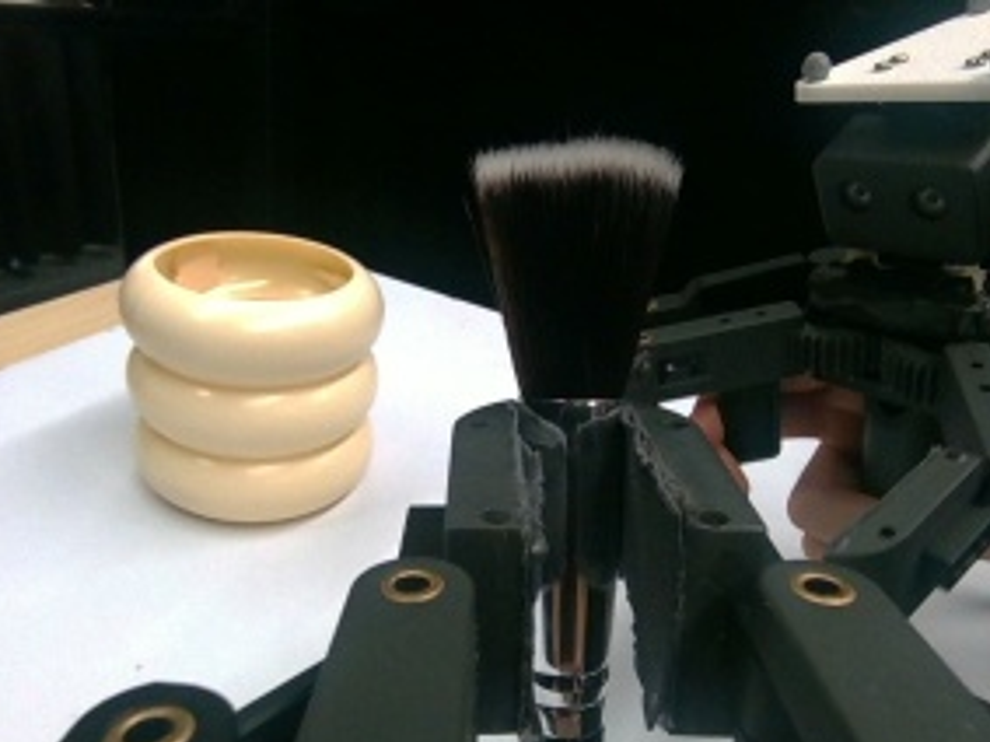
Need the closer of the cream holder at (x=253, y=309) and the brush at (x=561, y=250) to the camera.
brush
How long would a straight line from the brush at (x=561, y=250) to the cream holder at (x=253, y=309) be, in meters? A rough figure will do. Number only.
0.21
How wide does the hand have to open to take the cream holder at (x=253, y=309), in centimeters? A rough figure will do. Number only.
10
